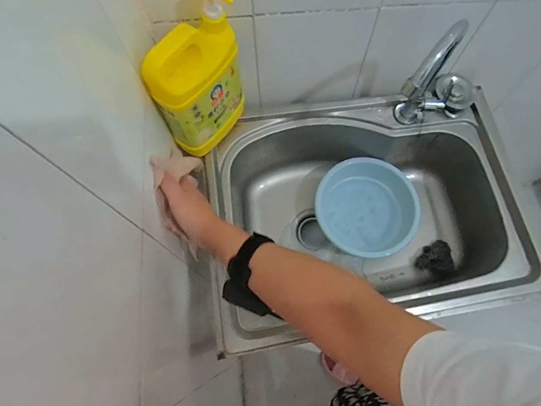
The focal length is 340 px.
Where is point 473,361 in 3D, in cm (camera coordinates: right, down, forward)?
(13.4, 10.5, 21.3)

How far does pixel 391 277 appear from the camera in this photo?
742 mm

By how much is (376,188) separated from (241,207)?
31.0 centimetres

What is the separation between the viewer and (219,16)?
1.533ft

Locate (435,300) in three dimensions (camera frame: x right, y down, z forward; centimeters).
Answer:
(28.0, 16.5, 55.2)

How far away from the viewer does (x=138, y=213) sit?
41.6 cm

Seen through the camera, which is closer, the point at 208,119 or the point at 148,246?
the point at 148,246

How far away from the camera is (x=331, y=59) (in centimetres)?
65.6

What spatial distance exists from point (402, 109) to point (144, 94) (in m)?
0.48

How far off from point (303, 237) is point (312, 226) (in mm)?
35

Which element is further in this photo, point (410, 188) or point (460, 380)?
point (410, 188)

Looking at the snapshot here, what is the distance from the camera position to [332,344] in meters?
0.34

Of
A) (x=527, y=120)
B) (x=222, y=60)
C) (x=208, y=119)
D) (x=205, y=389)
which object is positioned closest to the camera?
(x=222, y=60)

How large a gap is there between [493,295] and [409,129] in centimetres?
35.0

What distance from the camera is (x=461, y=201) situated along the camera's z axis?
731mm

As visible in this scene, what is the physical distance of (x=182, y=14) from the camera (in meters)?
0.52

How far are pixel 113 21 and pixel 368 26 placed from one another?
0.39 m

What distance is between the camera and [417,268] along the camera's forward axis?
0.75 metres

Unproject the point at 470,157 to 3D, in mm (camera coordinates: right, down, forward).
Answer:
(411, -94, 666)

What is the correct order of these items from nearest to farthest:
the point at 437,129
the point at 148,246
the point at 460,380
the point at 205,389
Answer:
the point at 460,380, the point at 148,246, the point at 437,129, the point at 205,389

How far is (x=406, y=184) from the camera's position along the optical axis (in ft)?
2.40

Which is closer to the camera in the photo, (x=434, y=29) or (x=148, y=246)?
(x=148, y=246)
